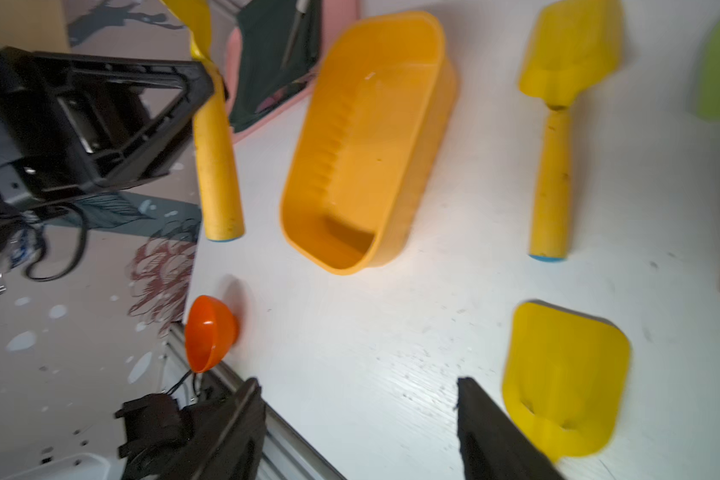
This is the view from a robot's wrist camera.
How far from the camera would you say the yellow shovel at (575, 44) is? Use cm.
21.4 centimetres

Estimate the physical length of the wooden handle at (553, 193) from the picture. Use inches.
4.2 inches

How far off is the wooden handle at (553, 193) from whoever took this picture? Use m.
0.209 metres

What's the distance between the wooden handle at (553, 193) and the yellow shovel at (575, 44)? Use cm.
10.7 centimetres

